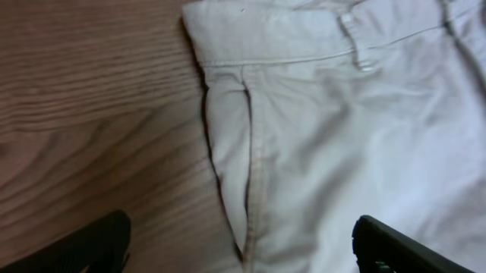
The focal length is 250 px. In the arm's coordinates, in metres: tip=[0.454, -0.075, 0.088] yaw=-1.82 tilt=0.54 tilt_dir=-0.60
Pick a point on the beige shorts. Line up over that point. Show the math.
Beige shorts: pixel (346, 120)
Spot straight below the gripper: (218, 187)
Offset right in the image ≈ 0.105 m
Offset up in the image ≈ 0.053 m
Image right, in the arm's axes = (cos(yaw), sin(yaw)) = (cos(-1.82), sin(-1.82)) = (-0.247, -0.969)
Image up, in the arm's axes = (-sin(yaw), cos(yaw)) = (0.969, -0.247)
Move = offset right × image right + offset up × image up = 0.105 × (-0.247, -0.969) + 0.053 × (0.969, -0.247) = (0.025, -0.115) m
New position = tip + move = (0.454, -0.075) + (0.025, -0.115) = (0.479, -0.190) m
Length of the move = √(0.025² + (-0.115)²) = 0.118 m
Lined up before moving (within 0.02 m)? 0.118 ≥ 0.02, so no
